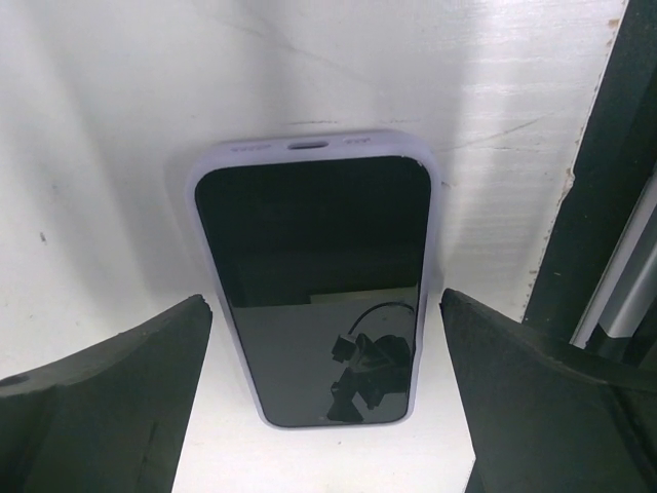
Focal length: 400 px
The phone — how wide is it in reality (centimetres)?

8.4 cm

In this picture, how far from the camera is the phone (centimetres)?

12.9 cm

